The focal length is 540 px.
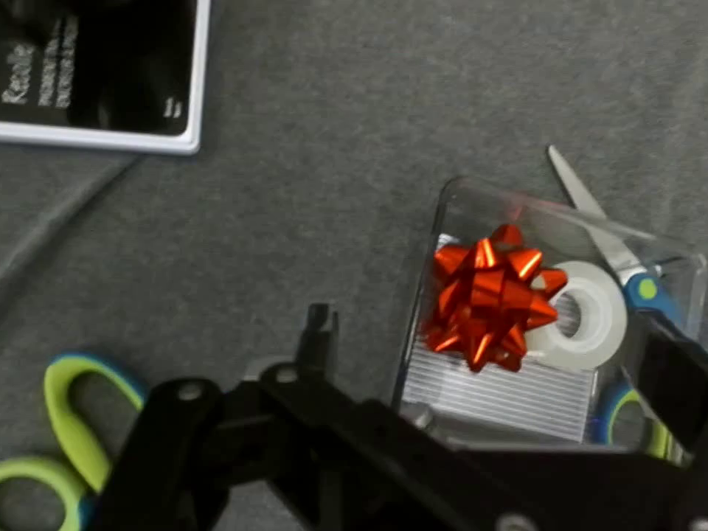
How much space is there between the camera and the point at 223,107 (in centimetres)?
26.9

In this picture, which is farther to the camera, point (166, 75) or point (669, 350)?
point (166, 75)

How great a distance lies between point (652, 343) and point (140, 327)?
0.680 feet

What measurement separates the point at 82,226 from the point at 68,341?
0.052 meters

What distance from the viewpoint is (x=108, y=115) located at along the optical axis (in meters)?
0.245

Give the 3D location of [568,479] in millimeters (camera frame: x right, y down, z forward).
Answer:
(35, 35, 86)

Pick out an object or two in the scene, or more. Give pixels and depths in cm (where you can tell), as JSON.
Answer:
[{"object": "star-shaped red foil bow", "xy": [493, 299], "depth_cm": 24.2}, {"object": "shallow clear plastic case", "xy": [474, 202]}, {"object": "white ring-shaped roll", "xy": [600, 316]}]

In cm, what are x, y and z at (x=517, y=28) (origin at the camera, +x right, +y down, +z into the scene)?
(9.2, -13.3, 30.0)

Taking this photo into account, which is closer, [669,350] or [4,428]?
[669,350]

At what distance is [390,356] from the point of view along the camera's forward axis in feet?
0.872

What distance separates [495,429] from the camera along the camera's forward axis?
264 millimetres

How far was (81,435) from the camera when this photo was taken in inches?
9.14

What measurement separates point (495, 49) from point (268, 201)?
0.153m

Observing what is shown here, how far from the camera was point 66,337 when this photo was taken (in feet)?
0.804

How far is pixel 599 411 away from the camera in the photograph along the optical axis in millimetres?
274

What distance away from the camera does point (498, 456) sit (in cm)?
9.2

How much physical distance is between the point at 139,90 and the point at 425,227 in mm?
148

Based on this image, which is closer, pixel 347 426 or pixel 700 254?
pixel 347 426
